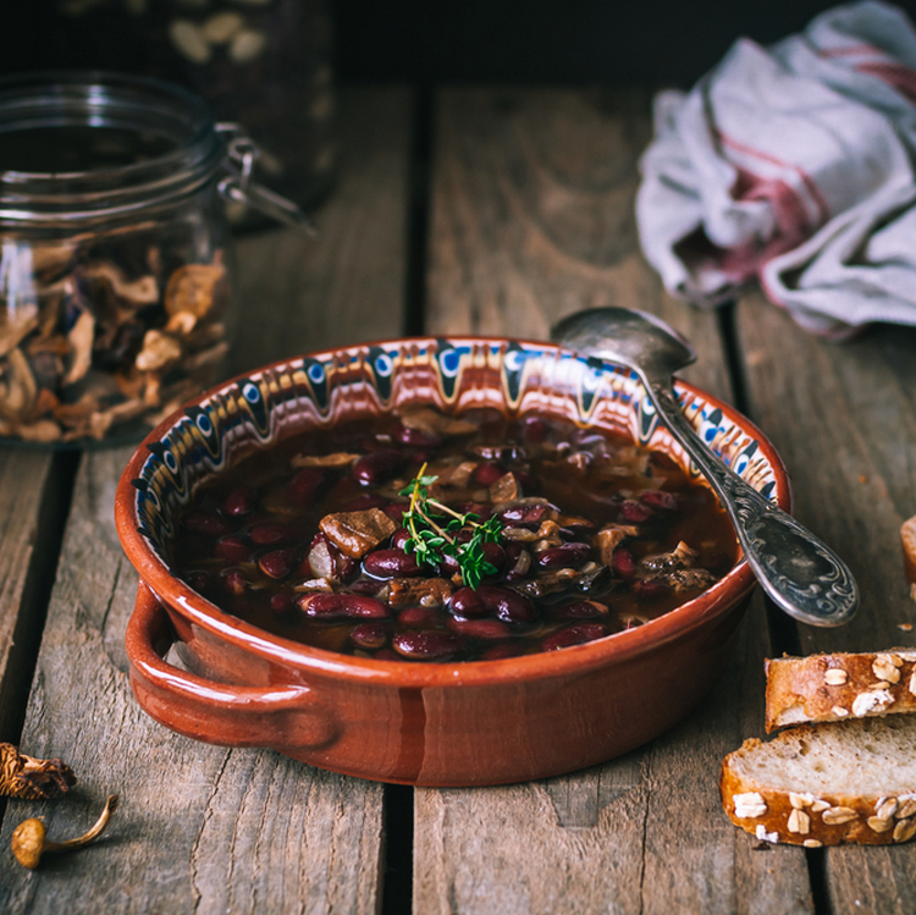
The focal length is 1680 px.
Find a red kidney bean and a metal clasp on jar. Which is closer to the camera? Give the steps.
Red kidney bean: pixel (342, 606), depth: about 41.7 cm
Metal clasp on jar: pixel (252, 187), depth: about 57.9 cm
Compare the depths: 41.7 < 57.9
Closer to the camera: red kidney bean
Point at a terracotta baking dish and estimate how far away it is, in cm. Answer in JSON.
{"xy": [419, 694], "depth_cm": 38.4}
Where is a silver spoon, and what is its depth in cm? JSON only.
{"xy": [746, 508], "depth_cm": 42.5}
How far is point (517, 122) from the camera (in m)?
0.812
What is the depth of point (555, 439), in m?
0.500
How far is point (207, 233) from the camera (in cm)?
56.1
